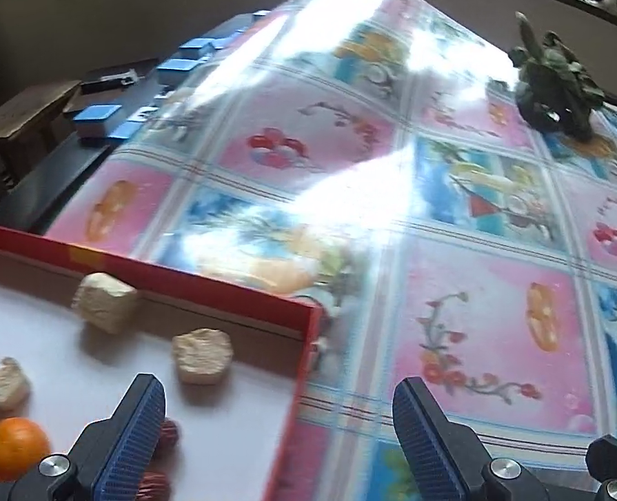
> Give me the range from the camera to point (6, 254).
It's 23.4 centimetres away.
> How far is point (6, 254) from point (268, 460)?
I'd say 21.7 centimetres.
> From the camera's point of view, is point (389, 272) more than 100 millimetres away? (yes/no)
Yes.
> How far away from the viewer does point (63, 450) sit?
15.5 centimetres.
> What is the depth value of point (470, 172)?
Around 34.6 centimetres.
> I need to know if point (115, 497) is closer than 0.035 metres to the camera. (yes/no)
No.
